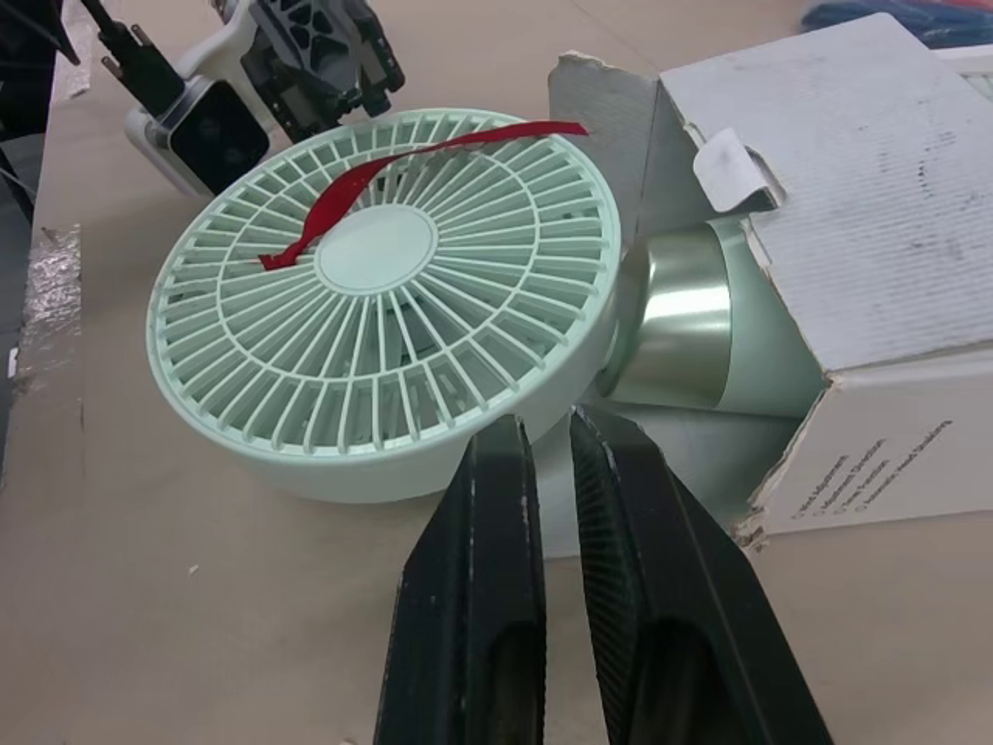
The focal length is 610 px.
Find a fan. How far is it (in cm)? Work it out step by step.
Position in the image: (450, 309)
Edges: (185, 417), (607, 186)
Size in the image = √((607 - 185)² + (417 - 186)²) = 481 px
Real size ≈ 13.7 cm
Depth = focal length · real size / size in the image = 610 · 13.7 / 481 = 17.4 cm
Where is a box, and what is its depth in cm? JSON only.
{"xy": [846, 123], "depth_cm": 19.1}
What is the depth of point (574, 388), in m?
0.166
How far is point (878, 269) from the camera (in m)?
0.152
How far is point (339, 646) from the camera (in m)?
0.183
